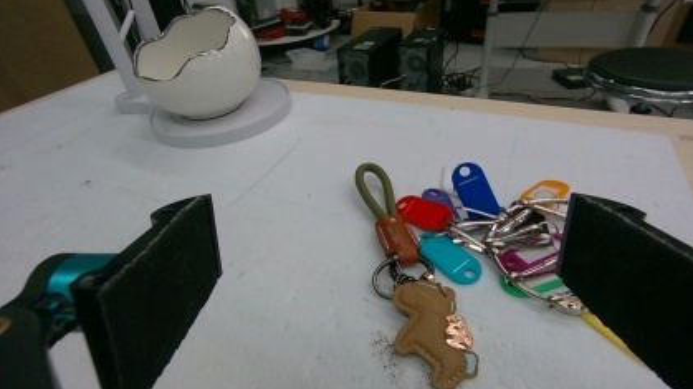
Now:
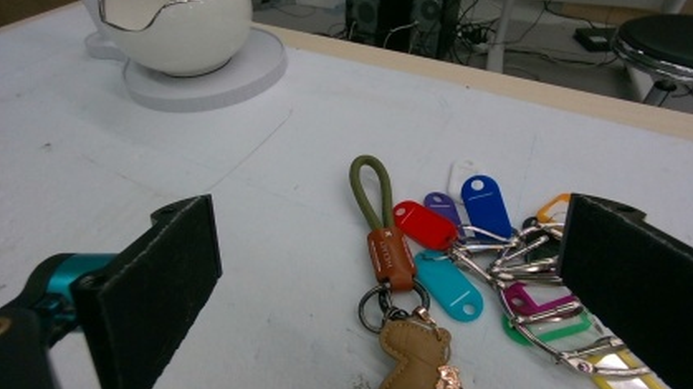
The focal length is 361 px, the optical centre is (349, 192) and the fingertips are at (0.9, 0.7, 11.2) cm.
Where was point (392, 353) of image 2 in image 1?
[405, 309]
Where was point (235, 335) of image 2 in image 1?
[265, 311]
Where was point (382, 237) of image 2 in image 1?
[388, 222]
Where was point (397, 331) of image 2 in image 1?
[408, 291]
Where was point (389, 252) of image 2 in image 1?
[395, 233]
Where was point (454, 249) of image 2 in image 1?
[451, 226]
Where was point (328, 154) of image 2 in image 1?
[334, 169]
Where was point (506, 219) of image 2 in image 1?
[494, 198]
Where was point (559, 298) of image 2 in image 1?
[547, 255]
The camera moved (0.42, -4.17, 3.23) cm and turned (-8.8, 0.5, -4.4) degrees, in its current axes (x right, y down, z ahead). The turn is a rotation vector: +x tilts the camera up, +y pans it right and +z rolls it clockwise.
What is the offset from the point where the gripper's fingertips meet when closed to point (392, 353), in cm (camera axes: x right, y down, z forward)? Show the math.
Same point in image 1: (405, 309)
Lens distortion: small
With the camera's turn undone = (405, 309) rotated by (8.8, -0.5, 4.4) degrees = (393, 254)
Parallax in y = 254 − 353 = -99 px
Pixels from centre = 254 − 192 = 62 px
Depth = (focal length × move down − pixels from centre × move ahead) ÷ parallax = (361 × (-4.17) − 62 × 3.23) ÷ (-99) = (-1505.37 − 200.26) ÷ (-99) = -1705.63 ÷ (-99) = 17.2 cm
Right of the camera = (x − centre x) × depth ÷ focal length = (392 − 349) × 17.2 ÷ 361 = 2.0 cm
Down from the camera = (y − centre y) × depth ÷ focal length = (353 − 192) × 17.2 ÷ 361 = 7.7 cm
Offset = (right, down, depth) − fingertips = (2.0, 7.7, 17.2) − (0.9, 0.7, 11.2) = (1.1, 7.0, 6.0) cm
Between the fingers? no
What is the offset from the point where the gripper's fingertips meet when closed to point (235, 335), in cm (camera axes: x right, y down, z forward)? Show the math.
Same point in image 1: (265, 311)
Lens distortion: small
With the camera's turn undone = (265, 311) rotated by (8.8, -0.5, 4.4) degrees = (258, 246)
Parallax in y = 246 − 335 = -89 px
Pixels from centre = 246 − 192 = 54 px
Depth = (focal length × move down − pixels from centre × move ahead) ÷ parallax = (361 × (-4.17) − 54 × 3.23) ÷ (-89) = (-1505.37 − 174.42) ÷ (-89) = -1679.79 ÷ (-89) = 18.9 cm
Right of the camera = (x − centre x) × depth ÷ focal length = (235 − 349) × 18.9 ÷ 361 = -6.0 cm
Down from the camera = (y − centre y) × depth ÷ focal length = (335 − 192) × 18.9 ÷ 361 = 7.5 cm
Offset = (right, down, depth) − fingertips = (-6.0, 7.5, 18.9) − (0.9, 0.7, 11.2) = (-6.9, 6.8, 7.7) cm
Between the fingers? no
